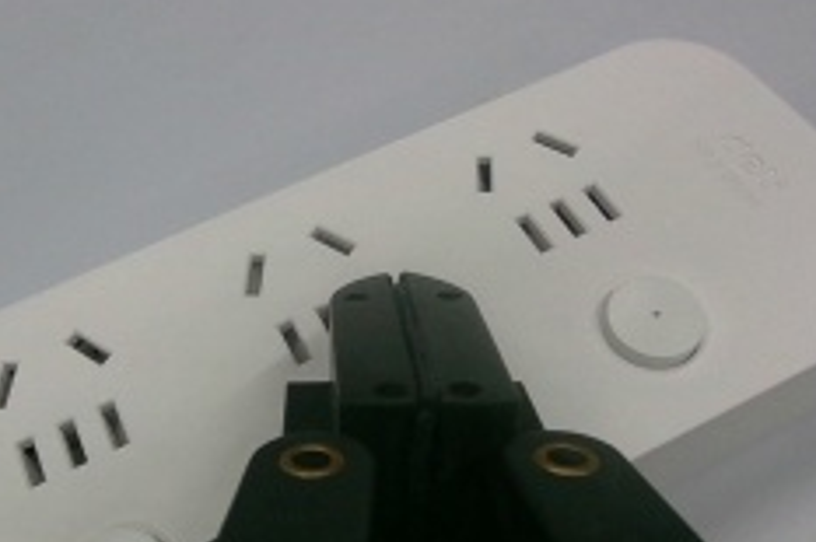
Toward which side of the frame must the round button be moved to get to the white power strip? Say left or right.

left

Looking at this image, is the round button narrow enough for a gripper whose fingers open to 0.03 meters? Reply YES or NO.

YES

